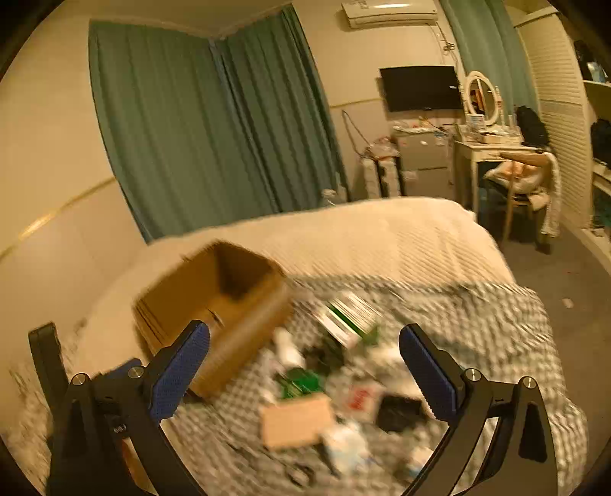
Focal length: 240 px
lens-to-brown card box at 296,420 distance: 0.277 m
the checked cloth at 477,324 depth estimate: 0.319 m
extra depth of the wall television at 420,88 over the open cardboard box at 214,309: 0.943 m
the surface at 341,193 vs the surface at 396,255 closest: the surface at 396,255
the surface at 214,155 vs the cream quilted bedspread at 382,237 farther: the surface at 214,155
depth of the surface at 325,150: 2.161 m
